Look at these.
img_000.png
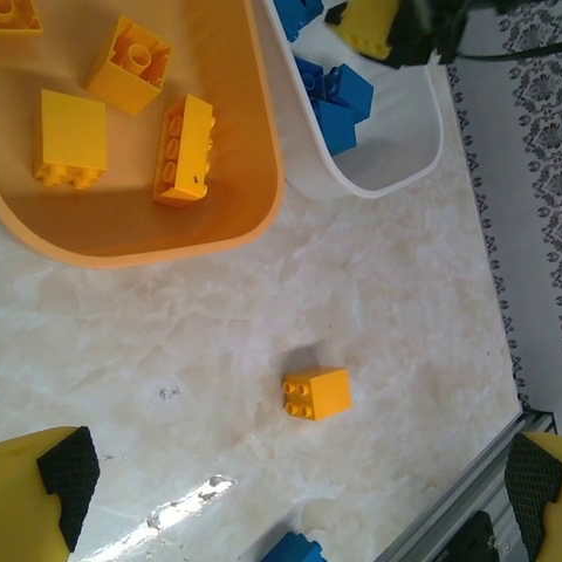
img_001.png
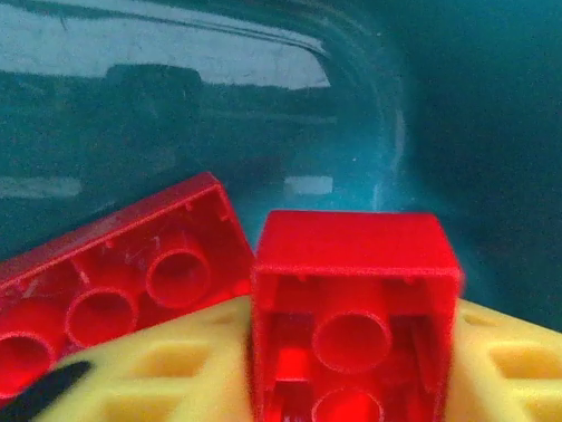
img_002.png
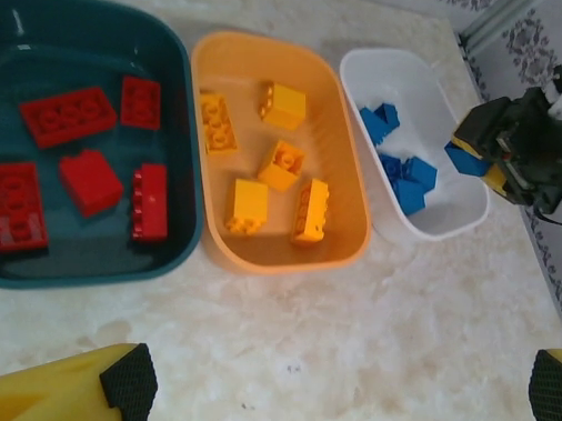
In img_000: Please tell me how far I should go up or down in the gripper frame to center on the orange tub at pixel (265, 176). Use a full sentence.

In the end effector frame, the vertical misalignment between the approach axis and the orange tub at pixel (265, 176) is 0.006m up.

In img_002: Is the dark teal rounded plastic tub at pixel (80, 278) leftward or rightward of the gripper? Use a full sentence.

Relative to my fingers, the dark teal rounded plastic tub at pixel (80, 278) is on my left.

